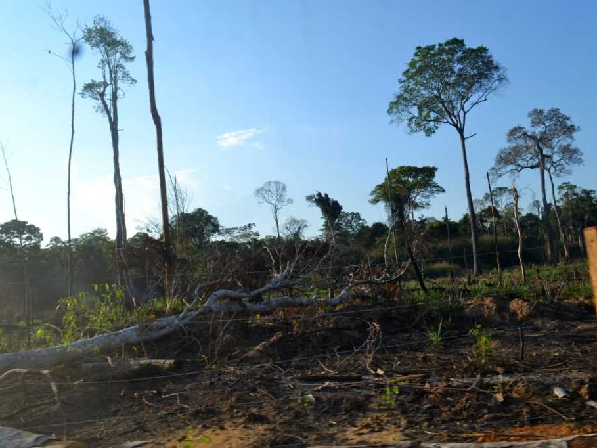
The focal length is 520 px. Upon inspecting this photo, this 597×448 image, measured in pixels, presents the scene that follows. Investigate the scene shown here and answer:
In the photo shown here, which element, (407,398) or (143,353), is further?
(143,353)

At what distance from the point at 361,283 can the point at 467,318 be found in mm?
1965

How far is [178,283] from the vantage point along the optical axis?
32.0 ft

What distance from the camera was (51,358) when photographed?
682cm

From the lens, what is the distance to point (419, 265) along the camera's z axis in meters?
11.7

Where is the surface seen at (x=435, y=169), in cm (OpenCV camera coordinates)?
(816, -327, 3122)

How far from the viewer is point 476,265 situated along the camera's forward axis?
1787 centimetres

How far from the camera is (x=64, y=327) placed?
32.3 ft

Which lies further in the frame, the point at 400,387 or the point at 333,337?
the point at 333,337

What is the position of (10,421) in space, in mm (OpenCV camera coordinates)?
(-2941, 2014, 5356)

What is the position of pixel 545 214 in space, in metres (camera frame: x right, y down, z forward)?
(11.64, -0.45, 24.61)

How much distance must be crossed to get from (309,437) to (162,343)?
458 cm

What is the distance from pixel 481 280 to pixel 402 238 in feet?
10.0

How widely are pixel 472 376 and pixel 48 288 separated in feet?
64.0

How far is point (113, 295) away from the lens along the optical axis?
12048mm

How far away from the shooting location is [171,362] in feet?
22.0

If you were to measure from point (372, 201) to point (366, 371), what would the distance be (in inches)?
1067

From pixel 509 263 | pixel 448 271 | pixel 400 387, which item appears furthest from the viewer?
pixel 509 263

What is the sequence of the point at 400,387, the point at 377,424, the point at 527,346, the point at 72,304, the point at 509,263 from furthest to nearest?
the point at 509,263
the point at 72,304
the point at 527,346
the point at 400,387
the point at 377,424

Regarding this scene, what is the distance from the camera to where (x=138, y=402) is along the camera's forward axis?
5.62 metres

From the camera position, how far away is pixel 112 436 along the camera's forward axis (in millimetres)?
4607

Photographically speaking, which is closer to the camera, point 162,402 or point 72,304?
point 162,402

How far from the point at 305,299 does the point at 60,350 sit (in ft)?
13.2
